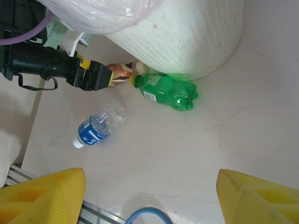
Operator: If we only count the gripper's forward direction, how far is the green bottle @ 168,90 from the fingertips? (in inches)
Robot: 10.4 in forward.
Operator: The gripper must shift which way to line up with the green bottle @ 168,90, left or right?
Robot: Right!
